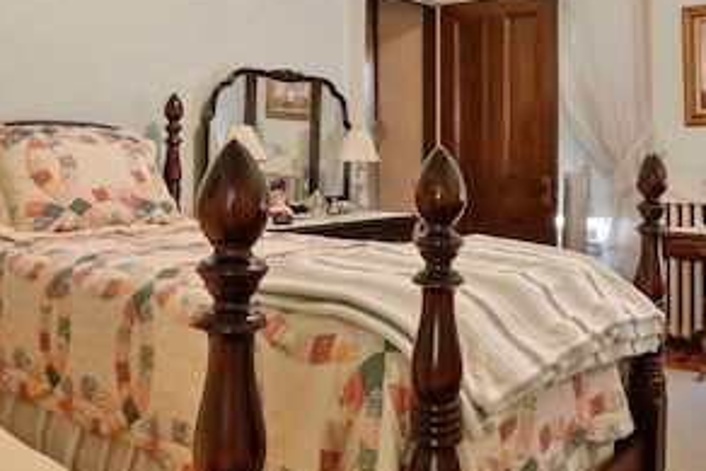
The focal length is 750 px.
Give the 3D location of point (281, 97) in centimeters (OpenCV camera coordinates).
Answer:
(-37, -74, 391)

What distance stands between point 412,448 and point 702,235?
3113 millimetres

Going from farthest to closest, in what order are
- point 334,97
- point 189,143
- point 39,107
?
point 334,97
point 189,143
point 39,107

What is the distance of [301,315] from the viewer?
1.43m

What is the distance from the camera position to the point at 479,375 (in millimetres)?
1352

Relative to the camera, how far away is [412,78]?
5203 mm

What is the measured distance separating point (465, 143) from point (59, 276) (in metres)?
3.24

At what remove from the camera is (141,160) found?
2.86 meters

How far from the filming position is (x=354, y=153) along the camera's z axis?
13.0ft

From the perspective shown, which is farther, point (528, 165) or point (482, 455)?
point (528, 165)

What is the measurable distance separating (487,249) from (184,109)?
2003 mm

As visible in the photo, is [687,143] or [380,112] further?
[380,112]

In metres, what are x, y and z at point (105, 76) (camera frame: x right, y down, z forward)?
(-1.04, -0.68, 3.15)

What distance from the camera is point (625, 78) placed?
14.6 ft

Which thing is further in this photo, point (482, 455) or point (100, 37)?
point (100, 37)

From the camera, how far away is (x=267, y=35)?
381 cm

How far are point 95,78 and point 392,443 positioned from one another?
2377 mm

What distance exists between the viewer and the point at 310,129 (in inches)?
161

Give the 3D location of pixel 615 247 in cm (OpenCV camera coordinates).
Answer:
(160, 6, 453)

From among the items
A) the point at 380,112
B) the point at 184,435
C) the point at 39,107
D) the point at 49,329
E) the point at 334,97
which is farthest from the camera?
the point at 380,112

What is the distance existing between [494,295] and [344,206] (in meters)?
2.48

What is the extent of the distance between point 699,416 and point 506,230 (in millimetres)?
1715

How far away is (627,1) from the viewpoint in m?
4.39
